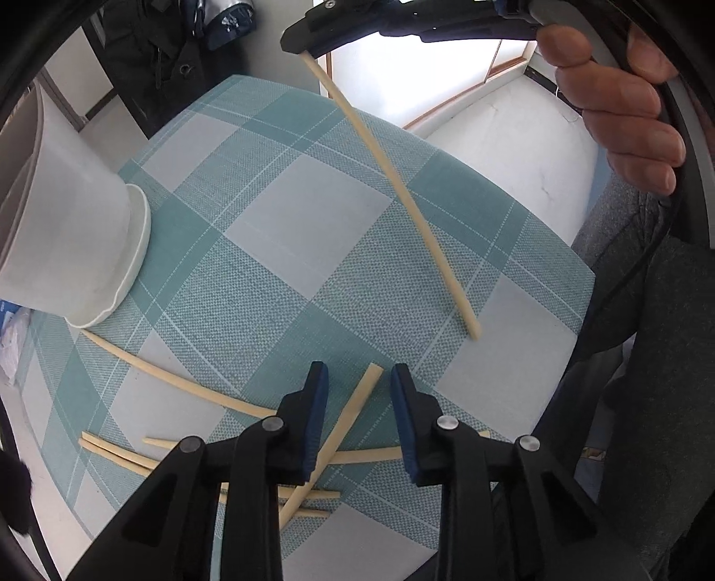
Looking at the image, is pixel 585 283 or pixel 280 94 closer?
pixel 585 283

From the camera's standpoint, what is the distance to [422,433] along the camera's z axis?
0.072 meters

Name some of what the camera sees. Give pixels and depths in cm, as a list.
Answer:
- checked teal tablecloth (290, 224): 14.4 cm
- loose chopstick (344, 428): 11.6 cm

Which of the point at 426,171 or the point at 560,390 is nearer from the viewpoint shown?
the point at 560,390

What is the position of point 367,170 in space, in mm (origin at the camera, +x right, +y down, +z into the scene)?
(6, -82, 154)

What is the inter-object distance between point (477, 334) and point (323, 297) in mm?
79

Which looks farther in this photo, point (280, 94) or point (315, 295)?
point (280, 94)

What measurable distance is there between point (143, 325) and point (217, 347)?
5.8cm

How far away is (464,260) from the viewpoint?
0.135 m

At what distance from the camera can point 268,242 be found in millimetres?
142

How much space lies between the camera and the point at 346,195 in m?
0.148

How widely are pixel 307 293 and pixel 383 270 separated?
39mm

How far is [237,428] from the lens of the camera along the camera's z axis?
0.117 meters

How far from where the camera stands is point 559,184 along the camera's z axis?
71.8 cm

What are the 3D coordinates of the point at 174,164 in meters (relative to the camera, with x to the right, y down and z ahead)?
(-0.142, -0.110, 0.159)

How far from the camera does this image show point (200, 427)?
11.6cm

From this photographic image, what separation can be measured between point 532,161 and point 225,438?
42.98 inches

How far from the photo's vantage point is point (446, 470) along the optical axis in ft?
0.196
